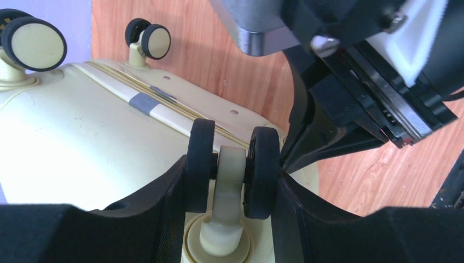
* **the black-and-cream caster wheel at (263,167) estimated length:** 5 centimetres
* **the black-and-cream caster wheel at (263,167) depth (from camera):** 12 centimetres
